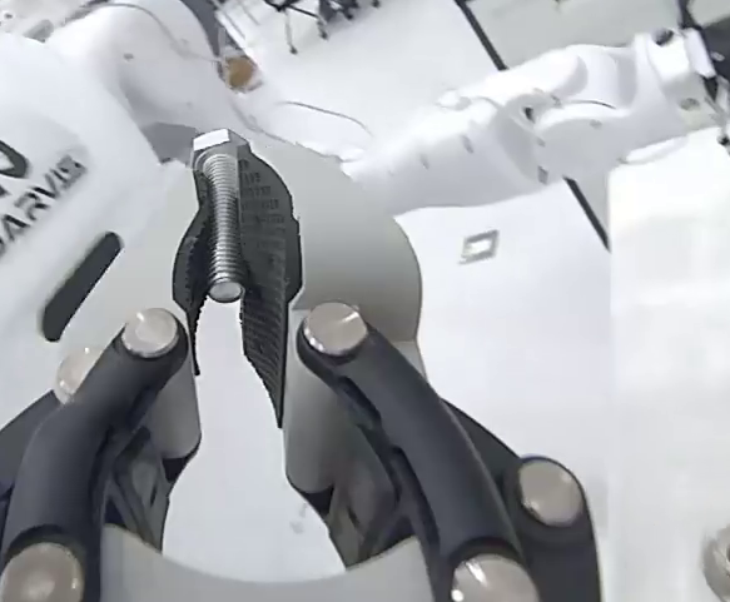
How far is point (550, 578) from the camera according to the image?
73 millimetres

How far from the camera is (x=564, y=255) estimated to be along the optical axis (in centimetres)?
155.6

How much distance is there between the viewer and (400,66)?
10.070ft

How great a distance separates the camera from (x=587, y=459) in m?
1.189

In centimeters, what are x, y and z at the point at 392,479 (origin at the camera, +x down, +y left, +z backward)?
(2.2, -0.2, -7.9)

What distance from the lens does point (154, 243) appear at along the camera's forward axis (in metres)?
0.103

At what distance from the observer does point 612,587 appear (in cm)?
48.3

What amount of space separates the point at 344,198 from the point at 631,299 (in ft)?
1.937

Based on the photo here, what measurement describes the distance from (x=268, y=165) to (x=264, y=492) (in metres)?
0.337

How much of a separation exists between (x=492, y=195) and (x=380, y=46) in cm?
329.2

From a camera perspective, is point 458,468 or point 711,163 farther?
point 711,163

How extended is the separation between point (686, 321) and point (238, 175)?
56.1 centimetres

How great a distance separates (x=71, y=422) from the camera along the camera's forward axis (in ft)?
0.240

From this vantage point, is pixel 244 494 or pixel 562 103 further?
pixel 562 103

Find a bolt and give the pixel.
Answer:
(221, 265)

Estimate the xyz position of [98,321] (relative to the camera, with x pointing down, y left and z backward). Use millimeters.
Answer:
(4, 42, -90)

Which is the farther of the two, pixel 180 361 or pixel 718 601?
pixel 718 601

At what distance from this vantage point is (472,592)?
6.4cm
